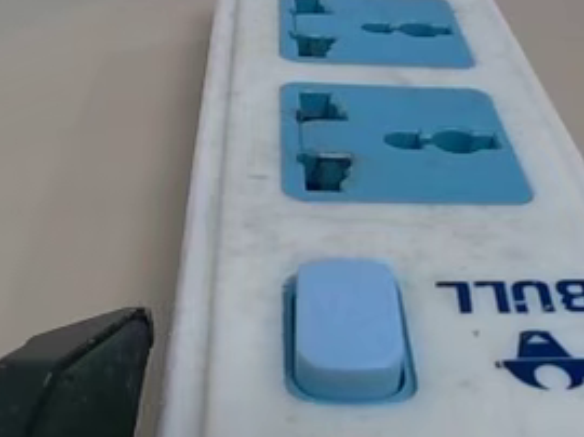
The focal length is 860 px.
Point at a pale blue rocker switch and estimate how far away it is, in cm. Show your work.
Location: (351, 334)
Edges: (287, 333), (406, 329)
Size in the image = √((406 - 287)² + (333 - 329)²) = 119 px
True size ≈ 1.2 cm
Distance from the camera = focal length × true size / size in the image = 860 × 1.2 / 119 = 8.7 cm
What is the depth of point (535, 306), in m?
0.09
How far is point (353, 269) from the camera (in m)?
0.09
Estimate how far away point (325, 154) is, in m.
0.12
